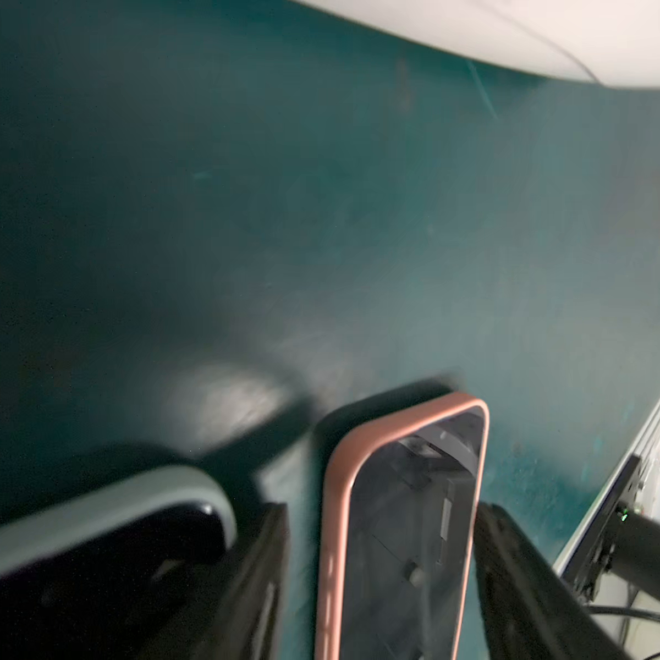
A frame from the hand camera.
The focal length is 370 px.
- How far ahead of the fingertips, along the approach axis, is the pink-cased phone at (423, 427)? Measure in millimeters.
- Close to 31 millimeters.
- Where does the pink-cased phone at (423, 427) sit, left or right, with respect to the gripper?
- Right, that's it.
